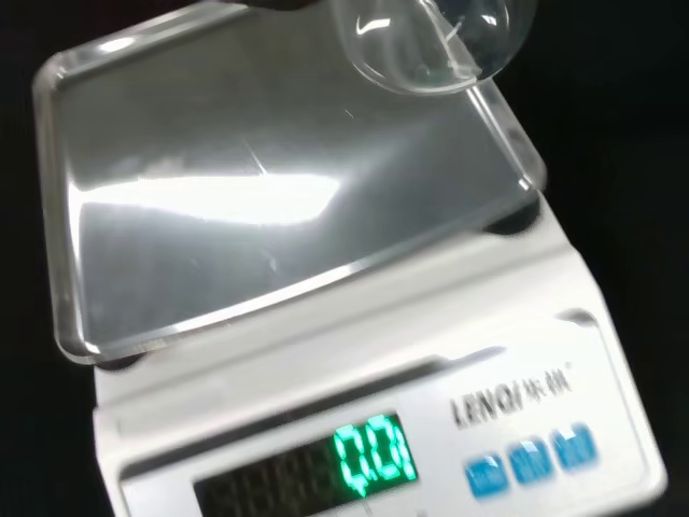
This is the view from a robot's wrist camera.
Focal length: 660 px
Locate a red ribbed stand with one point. No red ribbed stand in view.
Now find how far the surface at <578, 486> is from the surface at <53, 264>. 208 millimeters.
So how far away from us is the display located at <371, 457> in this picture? 230 millimeters.
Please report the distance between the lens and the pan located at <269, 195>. 259 millimeters.
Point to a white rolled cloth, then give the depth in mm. Not in the image.
